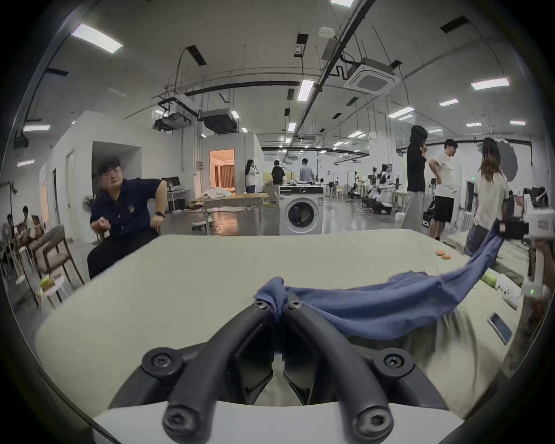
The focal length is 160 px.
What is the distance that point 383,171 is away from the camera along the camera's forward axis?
4275 millimetres

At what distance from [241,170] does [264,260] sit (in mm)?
6437

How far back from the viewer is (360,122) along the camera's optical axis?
6.55m

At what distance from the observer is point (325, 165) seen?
7906 mm

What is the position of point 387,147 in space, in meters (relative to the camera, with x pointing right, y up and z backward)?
(4.882, 3.345, -5.735)

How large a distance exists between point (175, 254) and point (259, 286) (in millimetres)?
511

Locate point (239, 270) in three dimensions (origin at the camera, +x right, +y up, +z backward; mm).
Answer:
(-156, -194, -629)

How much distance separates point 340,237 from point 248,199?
1332 millimetres

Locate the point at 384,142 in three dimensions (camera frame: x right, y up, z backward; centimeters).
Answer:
(470.6, 352.4, -569.1)

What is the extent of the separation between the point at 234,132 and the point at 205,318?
23.979ft

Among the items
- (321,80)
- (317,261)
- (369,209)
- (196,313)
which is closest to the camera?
(196,313)

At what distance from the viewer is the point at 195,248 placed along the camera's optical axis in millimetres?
829

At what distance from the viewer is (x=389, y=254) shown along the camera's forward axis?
28.03 inches

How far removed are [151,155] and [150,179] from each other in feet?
15.70

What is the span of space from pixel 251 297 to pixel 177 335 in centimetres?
25.1

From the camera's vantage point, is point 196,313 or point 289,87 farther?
point 289,87

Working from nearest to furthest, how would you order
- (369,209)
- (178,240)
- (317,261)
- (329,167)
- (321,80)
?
(317,261)
(178,240)
(321,80)
(369,209)
(329,167)

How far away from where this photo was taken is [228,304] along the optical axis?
1.422 ft

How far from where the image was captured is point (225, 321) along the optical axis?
0.37 metres

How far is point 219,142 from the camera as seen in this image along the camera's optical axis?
20.405 feet

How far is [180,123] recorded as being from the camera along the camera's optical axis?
15.432 ft

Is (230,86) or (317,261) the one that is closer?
(317,261)
